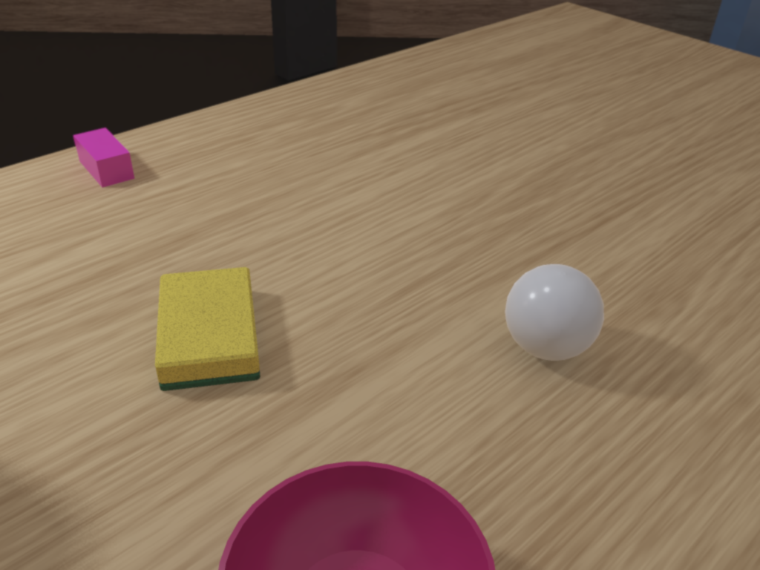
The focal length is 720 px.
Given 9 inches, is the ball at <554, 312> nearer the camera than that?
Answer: no
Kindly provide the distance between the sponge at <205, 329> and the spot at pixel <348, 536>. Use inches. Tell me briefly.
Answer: Looks like 7.0 inches.
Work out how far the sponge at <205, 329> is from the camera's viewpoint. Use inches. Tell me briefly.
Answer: Close to 19.2 inches.
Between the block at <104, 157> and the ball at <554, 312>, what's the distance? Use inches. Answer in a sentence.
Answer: They're about 17.4 inches apart.
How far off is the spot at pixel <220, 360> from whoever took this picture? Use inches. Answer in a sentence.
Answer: The depth is 18.4 inches.
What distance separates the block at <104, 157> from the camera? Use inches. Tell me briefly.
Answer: 26.3 inches from the camera.
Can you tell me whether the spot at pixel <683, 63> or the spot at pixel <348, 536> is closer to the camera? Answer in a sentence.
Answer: The spot at pixel <348, 536> sits closer.
